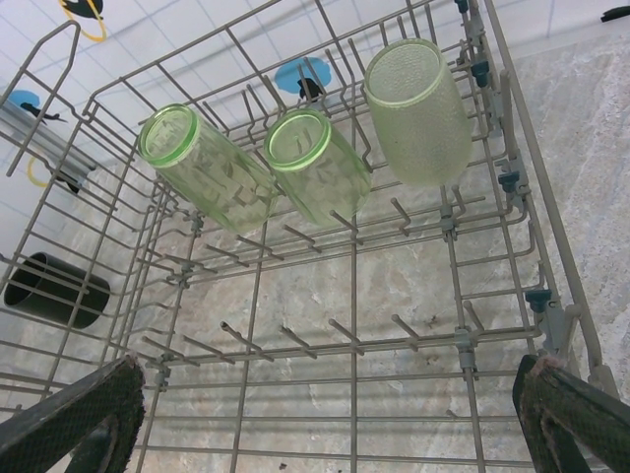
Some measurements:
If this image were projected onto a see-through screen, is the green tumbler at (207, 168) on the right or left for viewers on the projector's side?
left
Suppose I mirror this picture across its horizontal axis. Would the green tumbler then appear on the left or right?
left
